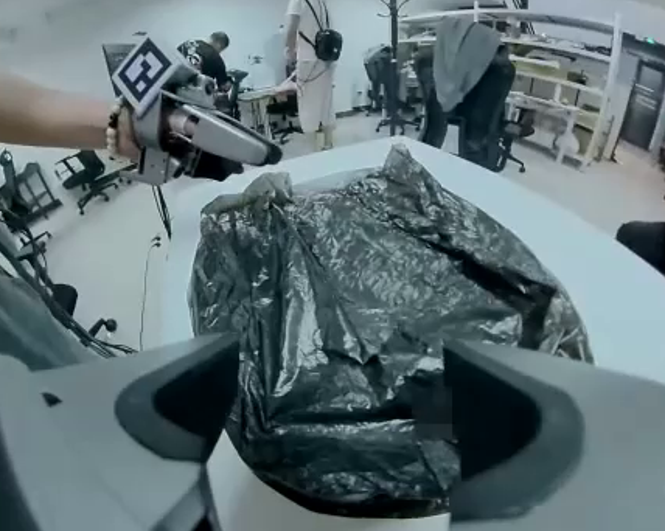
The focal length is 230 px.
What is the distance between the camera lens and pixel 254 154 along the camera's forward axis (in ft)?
0.64

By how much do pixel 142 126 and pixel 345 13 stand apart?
15.115ft

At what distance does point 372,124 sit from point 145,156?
382.6 centimetres

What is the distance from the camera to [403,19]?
2.72 metres

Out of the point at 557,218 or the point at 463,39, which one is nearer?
the point at 557,218

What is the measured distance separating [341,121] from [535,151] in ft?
9.98

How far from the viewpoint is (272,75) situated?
8.790 feet

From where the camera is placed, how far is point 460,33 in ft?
1.97

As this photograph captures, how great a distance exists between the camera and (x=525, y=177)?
1741mm

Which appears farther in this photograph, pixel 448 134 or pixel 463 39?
pixel 448 134

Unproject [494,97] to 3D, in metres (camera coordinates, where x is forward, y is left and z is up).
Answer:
(0.763, -0.757, 0.754)

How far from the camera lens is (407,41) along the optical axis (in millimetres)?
2940

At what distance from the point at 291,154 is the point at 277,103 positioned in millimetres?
920

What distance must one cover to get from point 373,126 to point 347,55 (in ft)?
4.89

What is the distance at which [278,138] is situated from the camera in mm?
3054

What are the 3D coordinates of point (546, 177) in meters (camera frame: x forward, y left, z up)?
(1.721, -2.161, 0.808)

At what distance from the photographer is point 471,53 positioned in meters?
0.64

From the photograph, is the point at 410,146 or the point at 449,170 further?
the point at 410,146

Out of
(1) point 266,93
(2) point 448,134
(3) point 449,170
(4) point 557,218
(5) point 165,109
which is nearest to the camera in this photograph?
(5) point 165,109

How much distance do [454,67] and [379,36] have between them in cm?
390.8

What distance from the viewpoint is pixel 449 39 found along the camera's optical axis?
64.7cm

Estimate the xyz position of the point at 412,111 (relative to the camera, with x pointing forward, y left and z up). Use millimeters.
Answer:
(3076, -1281, 2430)

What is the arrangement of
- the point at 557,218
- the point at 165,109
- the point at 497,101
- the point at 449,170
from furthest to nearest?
the point at 497,101, the point at 449,170, the point at 557,218, the point at 165,109
